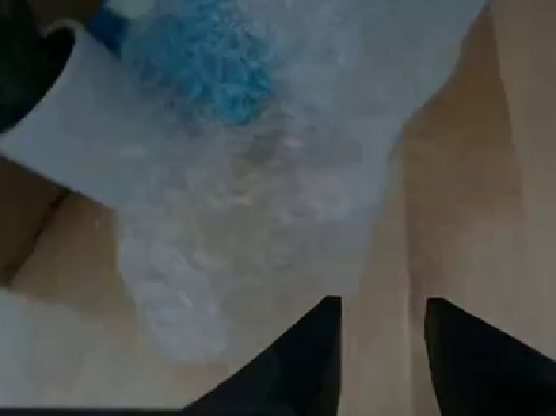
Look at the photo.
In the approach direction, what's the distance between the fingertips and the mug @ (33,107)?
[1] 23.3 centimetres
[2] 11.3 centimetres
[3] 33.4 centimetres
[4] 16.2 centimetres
[2]
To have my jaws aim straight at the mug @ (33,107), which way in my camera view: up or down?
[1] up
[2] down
[1]
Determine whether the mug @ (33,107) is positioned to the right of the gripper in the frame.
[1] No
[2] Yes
[1]
